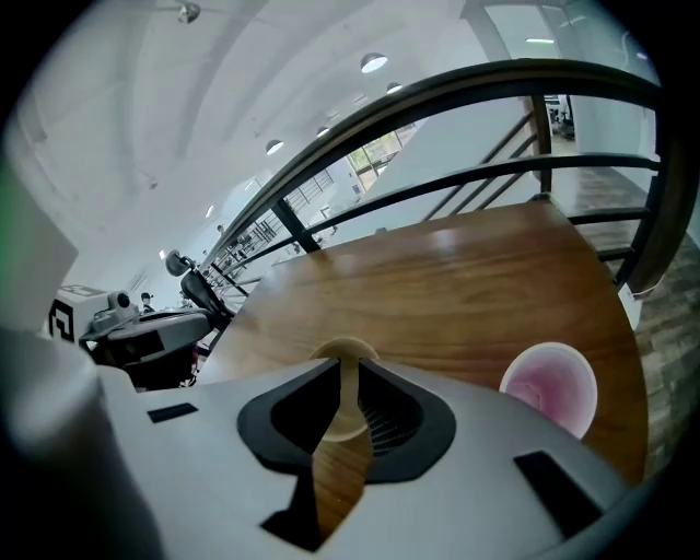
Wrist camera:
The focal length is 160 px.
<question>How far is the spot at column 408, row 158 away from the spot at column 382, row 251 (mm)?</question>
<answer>1648mm.</answer>
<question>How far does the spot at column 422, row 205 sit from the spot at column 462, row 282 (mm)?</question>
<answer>1850mm.</answer>
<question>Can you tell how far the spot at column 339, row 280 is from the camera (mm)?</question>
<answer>396mm.</answer>
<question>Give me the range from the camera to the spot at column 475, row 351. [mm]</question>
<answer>156mm.</answer>
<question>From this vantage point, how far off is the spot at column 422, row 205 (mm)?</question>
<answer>1714mm.</answer>
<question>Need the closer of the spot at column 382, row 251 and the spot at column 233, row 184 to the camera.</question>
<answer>The spot at column 382, row 251.</answer>
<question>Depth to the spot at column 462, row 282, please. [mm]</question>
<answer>224mm.</answer>
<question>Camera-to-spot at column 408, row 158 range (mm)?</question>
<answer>1415mm.</answer>
